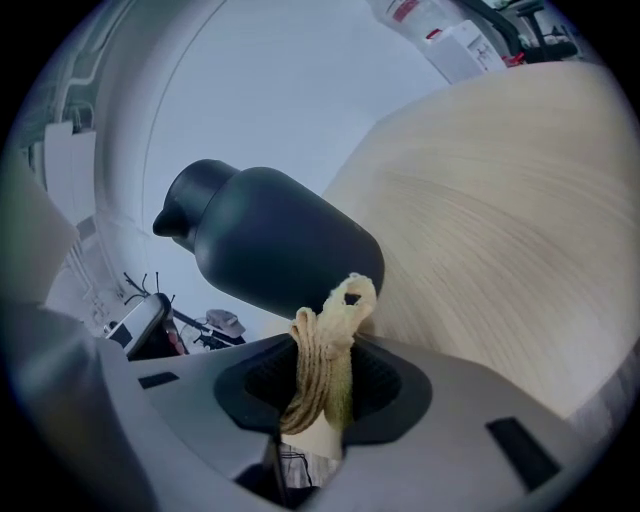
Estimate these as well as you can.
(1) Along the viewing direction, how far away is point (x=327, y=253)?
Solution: It's roughly 125 mm from the lens.
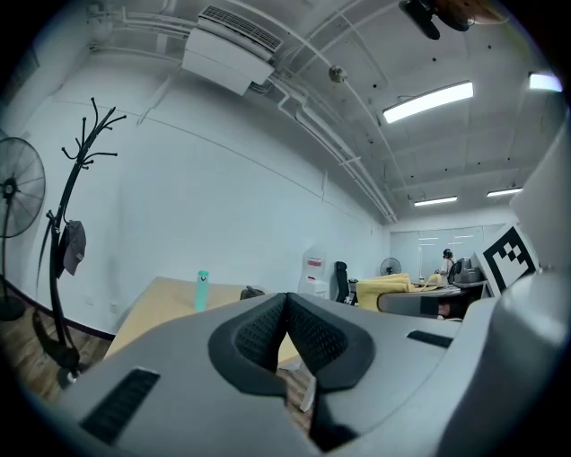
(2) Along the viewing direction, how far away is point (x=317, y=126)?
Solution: It's roughly 1719 mm from the lens.
